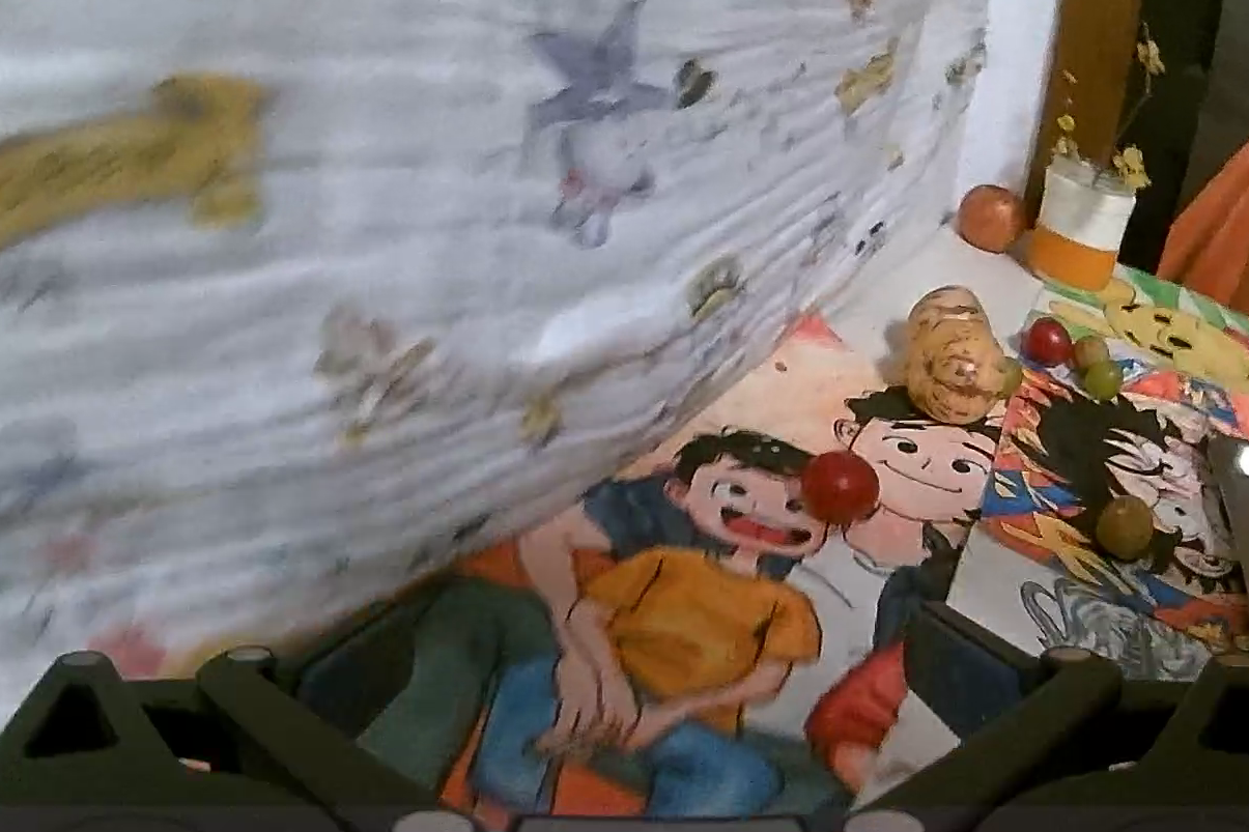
**For a two-finger grasp, how wide is the smooth round red fruit near column 838, row 482, in cm? Reply in plain English.**
Just about 3.2 centimeters.

**How far into the scene is the smooth round red fruit near column 838, row 482, counting from the camera, in cm? Reply in plain English.**
Its depth is about 29.8 centimeters.

